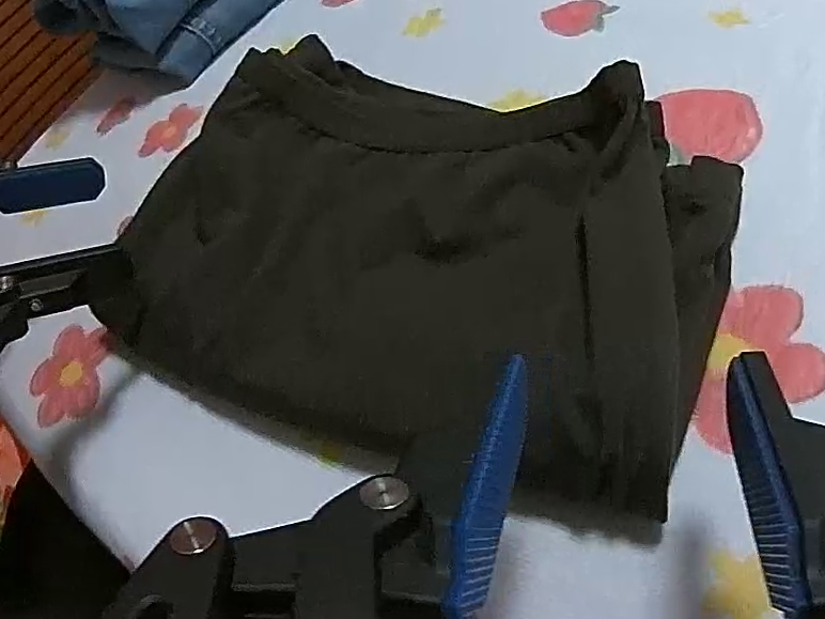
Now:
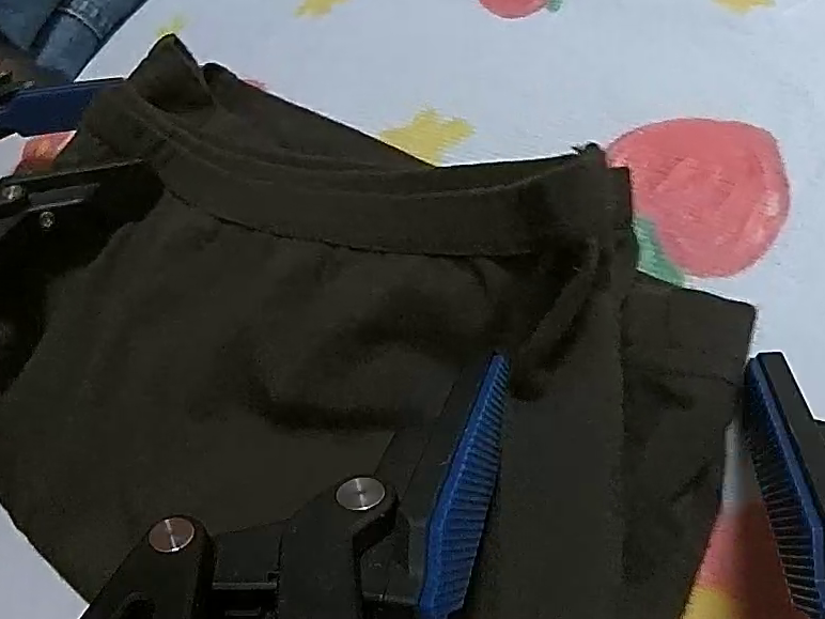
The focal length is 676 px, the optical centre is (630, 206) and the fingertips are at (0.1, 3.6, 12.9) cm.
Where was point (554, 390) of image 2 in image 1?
[615, 189]
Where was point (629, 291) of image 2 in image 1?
[664, 164]
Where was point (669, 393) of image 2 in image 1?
[694, 205]
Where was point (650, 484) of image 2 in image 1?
[686, 256]
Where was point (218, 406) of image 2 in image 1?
[392, 249]
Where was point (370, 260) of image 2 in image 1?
[496, 162]
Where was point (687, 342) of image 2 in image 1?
[703, 182]
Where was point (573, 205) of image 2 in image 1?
[619, 80]
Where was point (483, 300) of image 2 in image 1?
[570, 155]
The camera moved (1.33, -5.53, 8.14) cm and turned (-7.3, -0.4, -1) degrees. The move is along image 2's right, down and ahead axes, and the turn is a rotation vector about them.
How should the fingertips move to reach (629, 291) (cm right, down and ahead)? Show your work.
Match in image 1: (664, 164)
Lens distortion: small
With the camera's turn undone = (664, 164) rotated by (7.3, 0.4, 1) degrees = (671, 77)
Disparity in y = 77 - 291 = -214 px
Pixels from centre = 77 - 206 = -129 px
Depth = (focal length · move down - pixels from centre · move ahead) / disparity = (676 · (-5.53) - (-129) · 8.14) / (-214) = (-3738.28 - (-1050.06)) / (-214) = -2688.22 / (-214) = 12.6 cm
Right of the camera = (x - centre x) · depth / focal length = (629 - 630) · 12.6 / 676 = 0.0 cm
Down from the camera = (y - centre y) · depth / focal length = (291 - 206) · 12.6 / 676 = 1.6 cm
Offset = (right, down, depth) - fingertips = (0.0, 1.6, 12.6) - (0.1, 3.6, 12.9) = (-0.1, -2.0, -0.3) cm
Would the fingertips close on that exact spot? no
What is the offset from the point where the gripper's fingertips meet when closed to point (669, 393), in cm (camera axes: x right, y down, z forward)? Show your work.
Match in image 1: (694, 205)
Lens distortion: small
With the camera's turn undone = (694, 205) rotated by (7.3, 0.4, 1) degrees = (700, 120)
Disparity in y = 120 - 393 = -273 px
Pixels from centre = 120 - 206 = -86 px
Depth = (focal length · move down - pixels from centre · move ahead) / disparity = (676 · (-5.53) - (-86) · 8.14) / (-273) = (-3738.28 - (-700.04)) / (-273) = -3038.24 / (-273) = 11.1 cm
Right of the camera = (x - centre x) · depth / focal length = (669 - 630) · 11.1 / 676 = 0.6 cm
Down from the camera = (y - centre y) · depth / focal length = (393 - 206) · 11.1 / 676 = 3.1 cm
Offset = (right, down, depth) - fingertips = (0.6, 3.1, 11.1) - (0.1, 3.6, 12.9) = (0.5, -0.5, -1.8) cm
Would the fingertips close on that exact spot? yes
